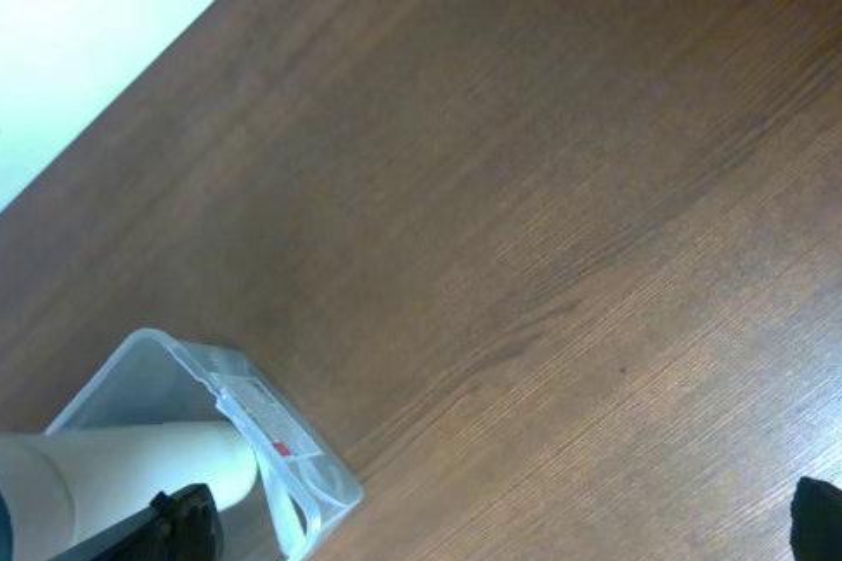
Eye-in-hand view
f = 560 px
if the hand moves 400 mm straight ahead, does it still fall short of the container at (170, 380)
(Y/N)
N
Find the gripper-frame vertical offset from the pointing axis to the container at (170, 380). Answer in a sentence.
For the arm to point straight at the container at (170, 380), its up/down shift in the end effector's frame is 153 mm down.
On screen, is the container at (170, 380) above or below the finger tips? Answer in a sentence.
In the frame, the container at (170, 380) is above the finger tips.
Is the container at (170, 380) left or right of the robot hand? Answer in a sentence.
Relative to the end effector, the container at (170, 380) falls on the left.
